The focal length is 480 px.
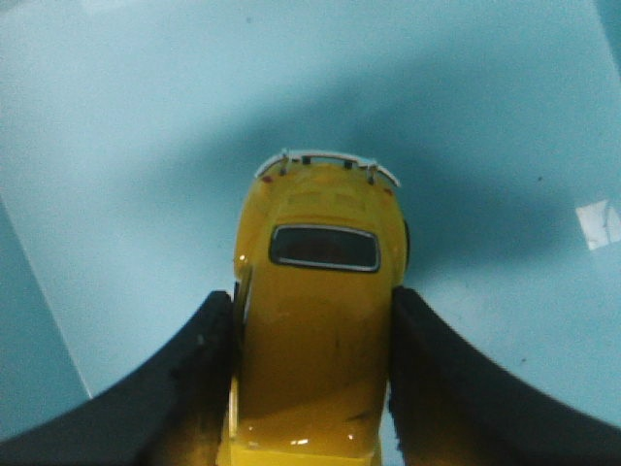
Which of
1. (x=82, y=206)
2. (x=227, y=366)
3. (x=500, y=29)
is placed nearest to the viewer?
(x=227, y=366)

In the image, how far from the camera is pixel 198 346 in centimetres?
8.4

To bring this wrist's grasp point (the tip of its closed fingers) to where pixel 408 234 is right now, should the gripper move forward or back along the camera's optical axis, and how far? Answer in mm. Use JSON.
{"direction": "forward", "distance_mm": 44}

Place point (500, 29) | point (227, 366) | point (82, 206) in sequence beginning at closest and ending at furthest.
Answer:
point (227, 366), point (500, 29), point (82, 206)

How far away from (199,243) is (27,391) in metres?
0.077

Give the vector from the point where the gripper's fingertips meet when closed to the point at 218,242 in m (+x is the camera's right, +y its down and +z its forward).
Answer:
(-0.033, -0.023, 0.056)

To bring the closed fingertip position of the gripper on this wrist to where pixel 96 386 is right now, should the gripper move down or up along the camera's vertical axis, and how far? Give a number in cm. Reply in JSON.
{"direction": "down", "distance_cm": 3.4}

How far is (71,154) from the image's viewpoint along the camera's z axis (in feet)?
0.577

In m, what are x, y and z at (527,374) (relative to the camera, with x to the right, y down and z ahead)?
(0.072, 0.053, 0.161)

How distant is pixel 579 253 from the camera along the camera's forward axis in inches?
6.02

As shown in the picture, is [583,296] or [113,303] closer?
[583,296]

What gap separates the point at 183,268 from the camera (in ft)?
0.575

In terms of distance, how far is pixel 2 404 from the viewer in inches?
6.17

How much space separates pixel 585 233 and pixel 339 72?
9.4cm

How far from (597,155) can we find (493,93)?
37 mm

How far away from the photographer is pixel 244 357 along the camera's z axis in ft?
0.338

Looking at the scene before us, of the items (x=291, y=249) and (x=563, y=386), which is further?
(x=563, y=386)

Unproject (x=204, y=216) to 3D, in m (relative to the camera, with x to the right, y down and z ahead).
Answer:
(-0.038, 0.001, 0.171)

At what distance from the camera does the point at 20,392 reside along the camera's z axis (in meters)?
0.164

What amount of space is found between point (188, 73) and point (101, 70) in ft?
0.105

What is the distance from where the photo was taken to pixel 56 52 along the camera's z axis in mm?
171

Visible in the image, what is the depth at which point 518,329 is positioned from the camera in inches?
6.26

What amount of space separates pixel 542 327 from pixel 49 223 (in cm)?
17.8

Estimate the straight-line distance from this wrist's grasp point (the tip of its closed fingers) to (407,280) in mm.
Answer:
58

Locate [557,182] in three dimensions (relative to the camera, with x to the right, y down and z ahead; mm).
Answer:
(77, -10, 151)

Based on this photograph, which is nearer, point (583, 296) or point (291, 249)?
point (291, 249)

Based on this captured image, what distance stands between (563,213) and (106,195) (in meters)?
0.156
